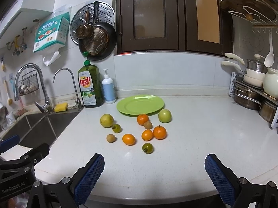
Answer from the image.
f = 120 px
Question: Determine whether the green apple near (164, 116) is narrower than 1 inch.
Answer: nope

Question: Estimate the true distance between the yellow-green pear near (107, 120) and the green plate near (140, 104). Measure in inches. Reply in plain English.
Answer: Straight-line distance, the yellow-green pear near (107, 120) to the green plate near (140, 104): 8.6 inches.

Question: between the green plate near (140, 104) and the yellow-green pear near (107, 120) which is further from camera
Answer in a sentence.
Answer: Between the yellow-green pear near (107, 120) and the green plate near (140, 104), the one that lies farther from the camera is the green plate.

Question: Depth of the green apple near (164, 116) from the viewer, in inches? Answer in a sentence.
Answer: The green apple near (164, 116) lies at roughly 16.9 inches from the camera.

